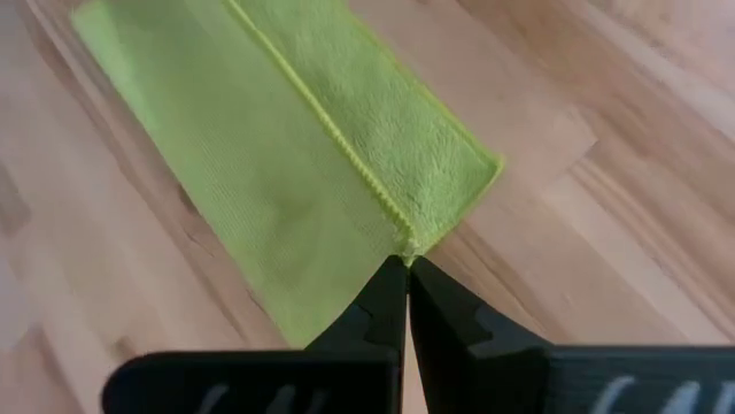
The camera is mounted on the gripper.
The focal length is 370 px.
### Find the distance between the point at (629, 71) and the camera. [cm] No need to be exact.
It's roughly 18 centimetres from the lens.

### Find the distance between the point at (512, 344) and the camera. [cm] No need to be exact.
It's roughly 6 centimetres from the lens.

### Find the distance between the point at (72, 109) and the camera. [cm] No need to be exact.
It's roughly 28 centimetres from the lens.

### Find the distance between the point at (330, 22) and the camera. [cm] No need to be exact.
It's roughly 23 centimetres from the lens.

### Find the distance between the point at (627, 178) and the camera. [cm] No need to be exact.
It's roughly 18 centimetres from the lens.

